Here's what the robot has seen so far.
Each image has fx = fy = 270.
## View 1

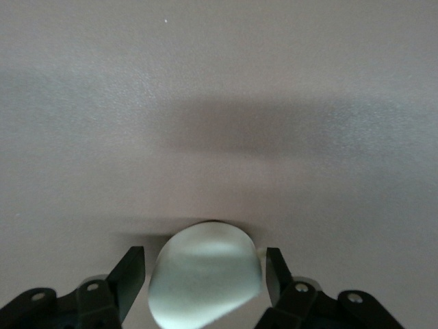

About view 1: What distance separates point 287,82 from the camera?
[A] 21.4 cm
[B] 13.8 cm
B
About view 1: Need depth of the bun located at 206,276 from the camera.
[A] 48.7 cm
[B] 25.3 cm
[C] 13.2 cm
C
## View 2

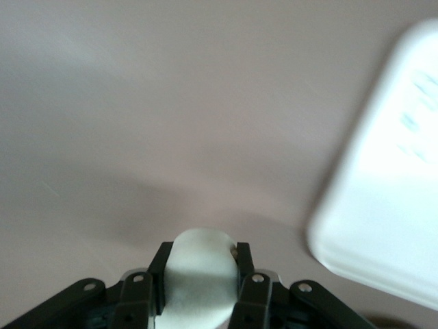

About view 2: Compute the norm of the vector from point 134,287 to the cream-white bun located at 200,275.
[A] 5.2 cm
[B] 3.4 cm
B
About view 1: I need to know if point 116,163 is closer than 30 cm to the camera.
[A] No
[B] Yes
B
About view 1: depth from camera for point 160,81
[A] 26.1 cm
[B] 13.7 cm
B
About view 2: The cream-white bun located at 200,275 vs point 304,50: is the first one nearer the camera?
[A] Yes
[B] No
A
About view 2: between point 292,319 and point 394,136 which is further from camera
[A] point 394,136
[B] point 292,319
A
